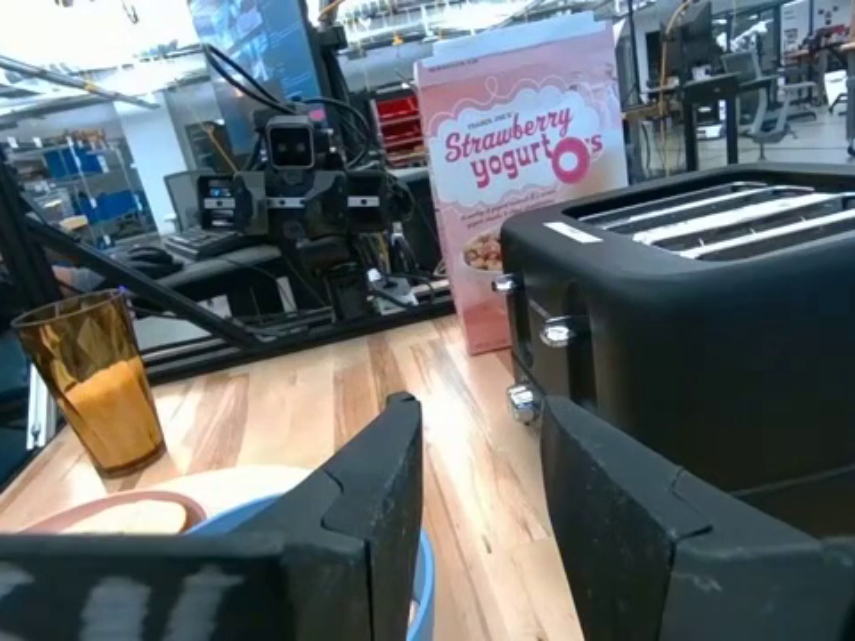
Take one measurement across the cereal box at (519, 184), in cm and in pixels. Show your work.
Physical size ≈ 20.4 cm
Edge pixels: (433, 197), (625, 169)
Apparent size = √((625 − 433)² + (197 − 169)²) = 194 px
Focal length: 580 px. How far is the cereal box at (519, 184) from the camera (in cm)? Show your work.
Depth = focal length × physical size / apparent size = 580 × 20.4 / 194 = 61.0 cm
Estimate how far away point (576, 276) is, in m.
0.299
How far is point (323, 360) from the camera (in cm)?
74.7
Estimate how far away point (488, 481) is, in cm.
41.9
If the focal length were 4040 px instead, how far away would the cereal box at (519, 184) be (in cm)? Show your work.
Depth = focal length × physical size / apparent size = 4040 × 20.4 / 194 = 424.8 cm
